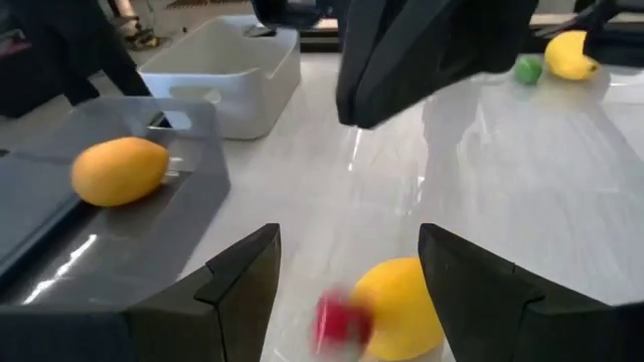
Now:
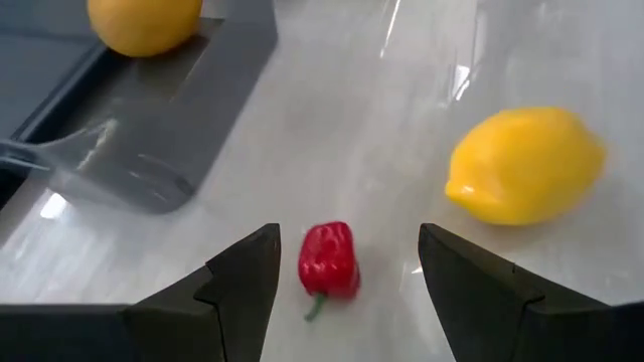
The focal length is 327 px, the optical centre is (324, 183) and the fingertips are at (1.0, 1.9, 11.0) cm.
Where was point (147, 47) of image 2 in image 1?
[116, 199]
